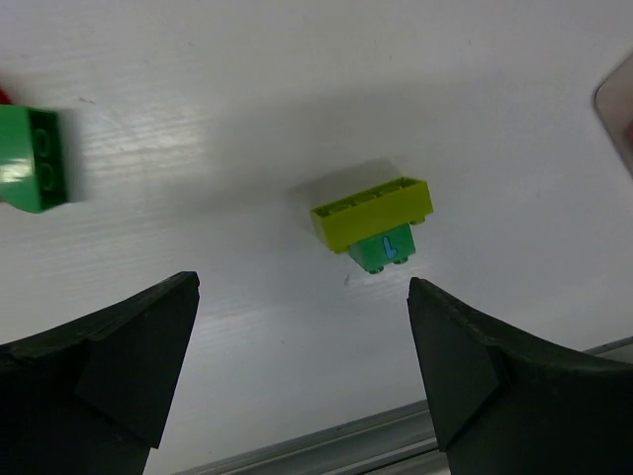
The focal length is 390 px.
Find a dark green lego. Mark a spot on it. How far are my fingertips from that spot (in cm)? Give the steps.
Where the fingertips would meet: pixel (300, 284), depth ≈ 14.9 cm
Dark green lego: pixel (32, 155), depth ≈ 17.2 cm
Ahead = object depth - fingertip depth = 17.2 - 14.9 = 2.3 cm
Right of the fingertips ≈ -12.1 cm
Down from the fingertips ≈ -5.5 cm
Distance = √(ahead² + right² + down²) = √(2.3² + (-12.1)² + (-5.5)²) = 13.5 cm
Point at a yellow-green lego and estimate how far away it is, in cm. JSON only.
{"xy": [377, 210], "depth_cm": 21.2}
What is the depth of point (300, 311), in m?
0.25
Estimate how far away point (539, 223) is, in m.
0.27
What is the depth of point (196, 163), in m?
0.22
